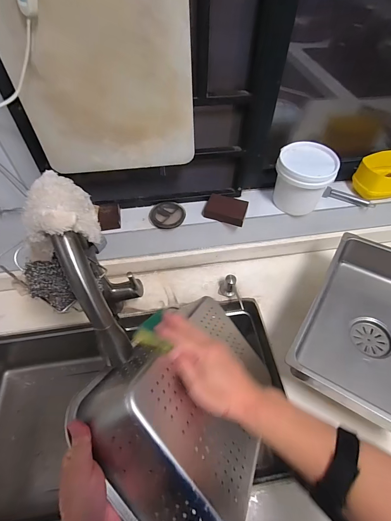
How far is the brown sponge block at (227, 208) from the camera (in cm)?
67.1
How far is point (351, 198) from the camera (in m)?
0.70
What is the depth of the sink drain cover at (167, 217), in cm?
67.0
